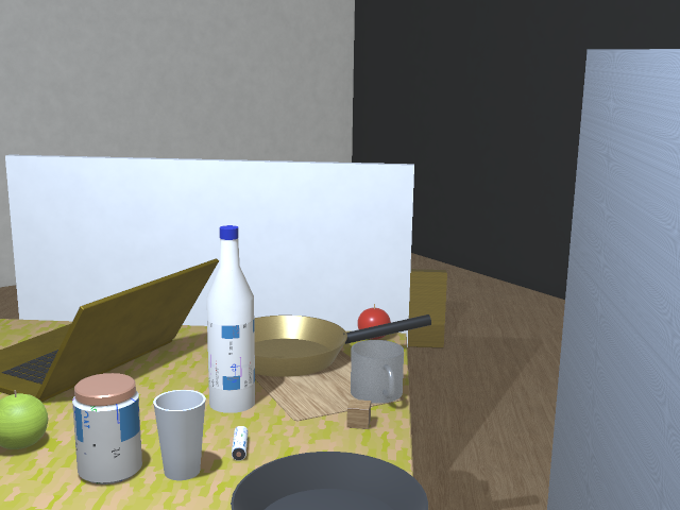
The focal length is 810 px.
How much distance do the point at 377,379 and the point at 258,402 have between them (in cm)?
20.4

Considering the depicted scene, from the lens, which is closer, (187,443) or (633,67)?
(187,443)

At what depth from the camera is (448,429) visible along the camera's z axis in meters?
2.64

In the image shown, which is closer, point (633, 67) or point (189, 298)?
point (633, 67)

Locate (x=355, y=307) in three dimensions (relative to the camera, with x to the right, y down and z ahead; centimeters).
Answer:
(3.7, 12.5, 192.4)

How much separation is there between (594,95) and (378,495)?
851 mm

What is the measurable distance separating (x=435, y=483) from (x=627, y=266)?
1.25 meters

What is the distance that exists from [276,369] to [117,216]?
0.68 metres

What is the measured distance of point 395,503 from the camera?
3.421ft

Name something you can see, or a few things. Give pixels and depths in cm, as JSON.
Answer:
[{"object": "jar", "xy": [107, 428], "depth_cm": 107.4}, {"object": "cube", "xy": [358, 413], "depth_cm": 126.4}, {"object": "cup", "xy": [181, 431], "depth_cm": 108.6}, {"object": "bottle", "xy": [231, 332], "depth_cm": 128.5}]

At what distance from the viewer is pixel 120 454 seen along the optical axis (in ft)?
3.58

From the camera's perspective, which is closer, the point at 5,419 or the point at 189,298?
the point at 5,419

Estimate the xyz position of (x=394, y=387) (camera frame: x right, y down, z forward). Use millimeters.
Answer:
(89, 216, 1319)

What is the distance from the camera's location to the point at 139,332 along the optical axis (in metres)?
1.47

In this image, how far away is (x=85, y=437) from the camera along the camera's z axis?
1079mm

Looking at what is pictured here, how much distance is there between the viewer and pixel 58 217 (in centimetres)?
191.5

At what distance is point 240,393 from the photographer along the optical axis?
4.315ft

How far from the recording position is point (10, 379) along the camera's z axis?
4.613 feet
